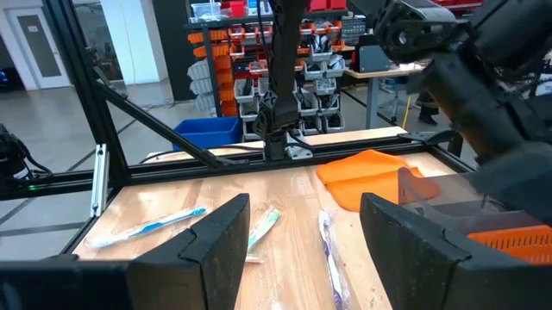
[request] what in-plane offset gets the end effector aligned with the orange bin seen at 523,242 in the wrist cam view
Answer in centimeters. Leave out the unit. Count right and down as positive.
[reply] [+29.2, +16.2]
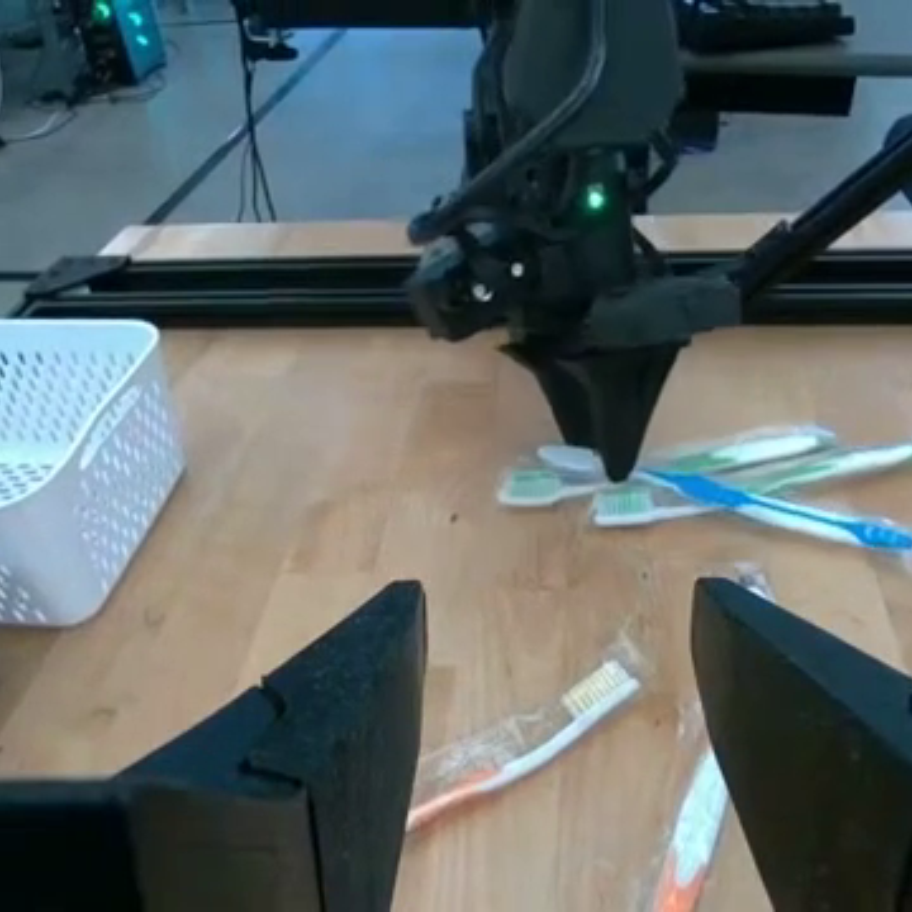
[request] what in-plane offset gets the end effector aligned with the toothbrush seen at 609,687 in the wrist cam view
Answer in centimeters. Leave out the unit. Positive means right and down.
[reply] [+4.2, +14.1]
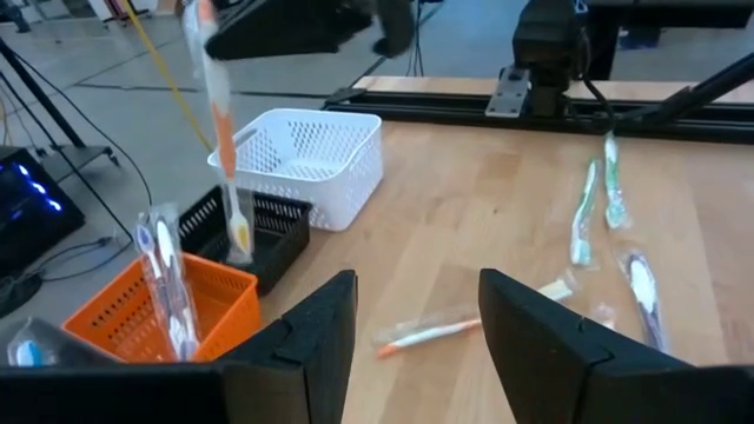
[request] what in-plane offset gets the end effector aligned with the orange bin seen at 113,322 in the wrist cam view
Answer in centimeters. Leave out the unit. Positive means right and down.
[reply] [-27.7, +17.3]
